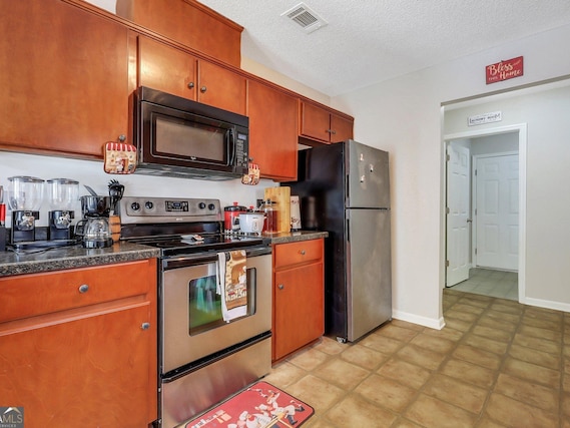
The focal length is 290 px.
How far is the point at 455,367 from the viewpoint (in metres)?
2.12

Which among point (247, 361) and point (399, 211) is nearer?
point (247, 361)

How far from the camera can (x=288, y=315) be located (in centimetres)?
216

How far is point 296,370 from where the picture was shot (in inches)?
81.2

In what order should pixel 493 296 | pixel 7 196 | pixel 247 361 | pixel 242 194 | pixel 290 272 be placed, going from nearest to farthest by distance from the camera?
pixel 7 196
pixel 247 361
pixel 290 272
pixel 242 194
pixel 493 296

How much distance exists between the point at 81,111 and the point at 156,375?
1391 mm

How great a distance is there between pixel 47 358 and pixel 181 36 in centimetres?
195

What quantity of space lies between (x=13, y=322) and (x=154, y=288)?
518 millimetres

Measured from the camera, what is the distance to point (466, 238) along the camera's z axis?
188 inches

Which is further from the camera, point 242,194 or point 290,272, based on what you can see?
point 242,194

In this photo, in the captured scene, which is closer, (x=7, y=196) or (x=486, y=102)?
(x=7, y=196)

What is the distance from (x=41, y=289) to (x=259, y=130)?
1741 millimetres

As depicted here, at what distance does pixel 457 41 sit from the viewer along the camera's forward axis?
242cm

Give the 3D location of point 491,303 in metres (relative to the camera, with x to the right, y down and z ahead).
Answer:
(2.49, 1.08, 3.56)

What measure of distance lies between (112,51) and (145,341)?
153 centimetres

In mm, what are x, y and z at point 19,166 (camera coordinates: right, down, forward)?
(-1430, -254, 1548)

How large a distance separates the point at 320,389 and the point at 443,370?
0.93 meters

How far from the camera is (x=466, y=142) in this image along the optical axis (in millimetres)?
5082

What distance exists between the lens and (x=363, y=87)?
3299 millimetres

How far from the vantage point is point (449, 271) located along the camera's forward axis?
13.9 ft

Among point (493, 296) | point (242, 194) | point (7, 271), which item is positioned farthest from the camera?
point (493, 296)

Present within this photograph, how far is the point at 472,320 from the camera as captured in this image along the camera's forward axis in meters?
3.01

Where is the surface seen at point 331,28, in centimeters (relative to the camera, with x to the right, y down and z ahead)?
(35, -141, 223)
